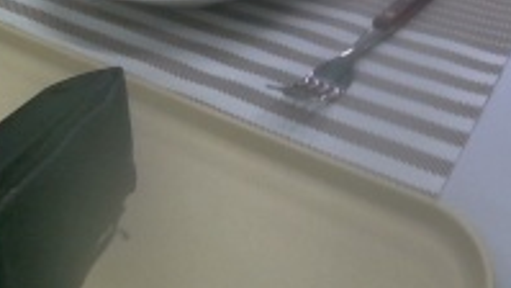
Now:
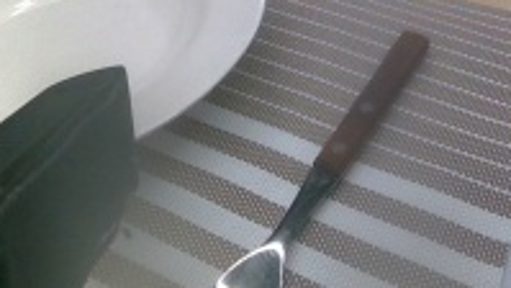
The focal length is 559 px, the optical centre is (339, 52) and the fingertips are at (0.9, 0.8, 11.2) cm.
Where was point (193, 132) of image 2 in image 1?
[288, 11]
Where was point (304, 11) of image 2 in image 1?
out of view
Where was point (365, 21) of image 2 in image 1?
out of view
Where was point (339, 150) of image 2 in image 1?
[390, 15]
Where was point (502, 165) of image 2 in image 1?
[500, 34]
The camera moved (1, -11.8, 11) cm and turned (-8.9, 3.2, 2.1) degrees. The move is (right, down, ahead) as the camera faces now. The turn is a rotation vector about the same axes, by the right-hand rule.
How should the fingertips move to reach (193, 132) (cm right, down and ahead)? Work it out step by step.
Same point in image 1: (288, 11)
Lens distortion: small
Without the rotation = (288, 11) rotated by (8.9, -3.2, -2.1) degrees = (252, -76)
Disparity in y = -76 - 132 = -208 px
Pixels from centre = -76 - 52 = -128 px
Depth = (focal length * move down - pixels from centre * move ahead) / disparity = (559 * (-11.8) - (-128) * 11) / (-208) = (-6596.2 - (-1408)) / (-208) = -5188.2 / (-208) = 24.9 cm
Right of the camera = (x - centre x) * depth / focal length = (193 - 339) * 24.9 / 559 = -6.5 cm
Down from the camera = (y - centre y) * depth / focal length = (132 - 52) * 24.9 / 559 = 3.6 cm
From the fingertips = (right, down, depth) - fingertips = (-6.5, 3.6, 24.9) - (0.9, 0.8, 11.2) = (-7.4, 2.8, 13.7) cm
If I closed now, would that point be between the fingertips? no
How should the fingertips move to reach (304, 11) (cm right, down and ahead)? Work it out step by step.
Same point in image 1: out of view, so can't triangulate
Depth ≈ 31.8 cm
Right of the camera = (x - centre x) * depth / focal length = (304 - 339) * 31.8 / 559 = -2.0 cm
Down from the camera = (y - centre y) * depth / focal length = (11 - 52) * 31.8 / 559 = -2.3 cm
From the fingertips = (right, down, depth) - fingertips = (-2.0, -2.3, 31.8) - (0.9, 0.8, 11.2) = (-2.9, -3.1, 20.6) cm
If I closed now, would that point be between the fingertips? no
